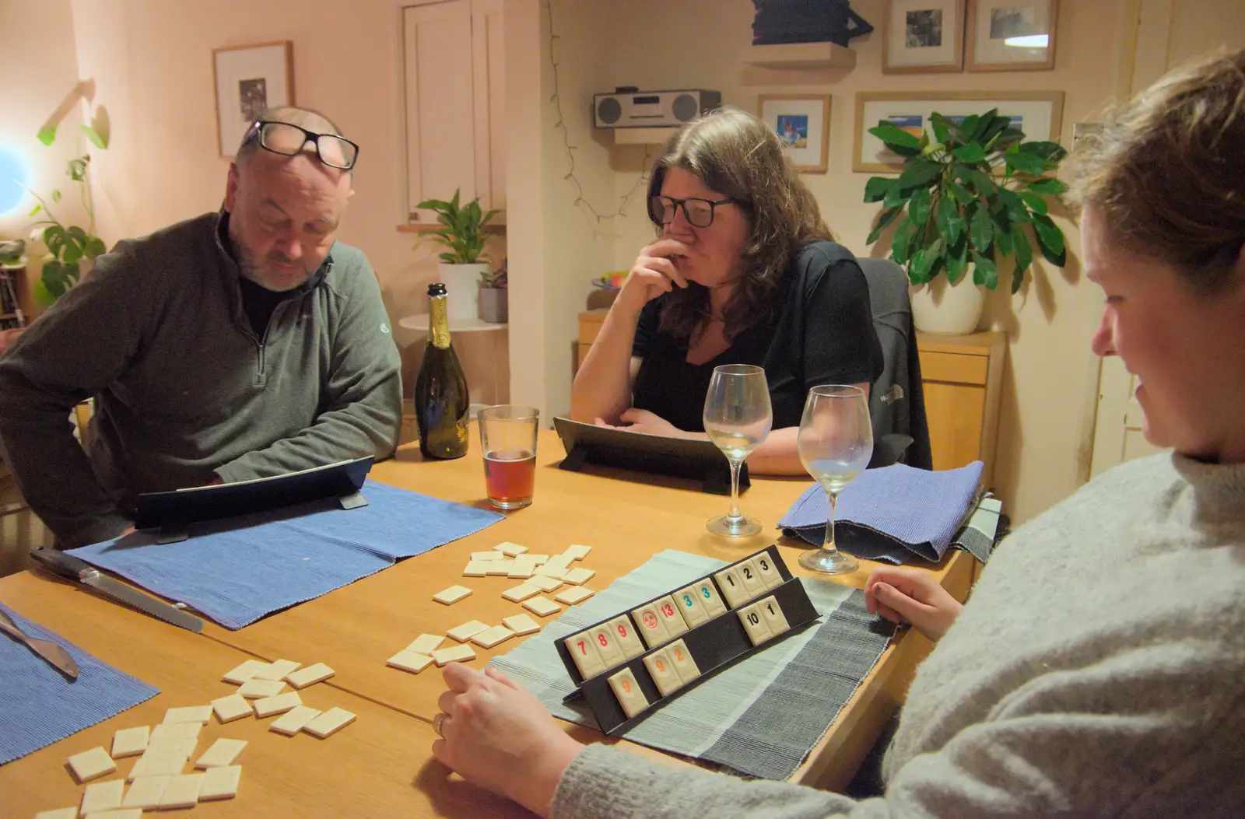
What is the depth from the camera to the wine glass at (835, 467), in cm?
121.1
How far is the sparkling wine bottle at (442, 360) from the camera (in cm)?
171.5
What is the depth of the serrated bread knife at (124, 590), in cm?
111.0
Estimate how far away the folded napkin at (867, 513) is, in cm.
129.1
